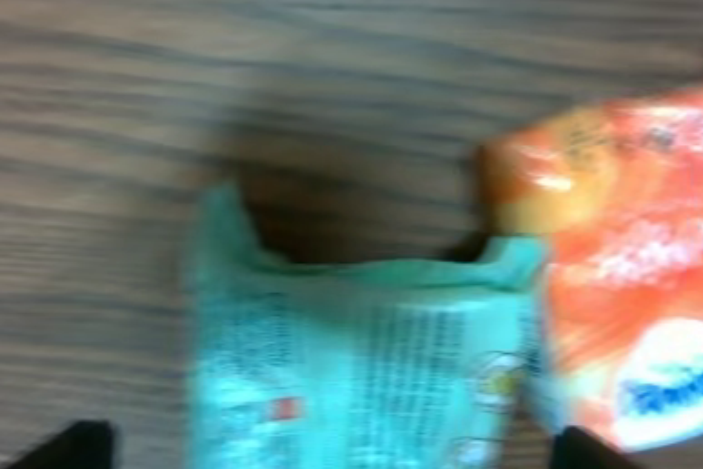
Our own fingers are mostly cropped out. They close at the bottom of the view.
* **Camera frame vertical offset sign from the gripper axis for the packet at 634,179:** up
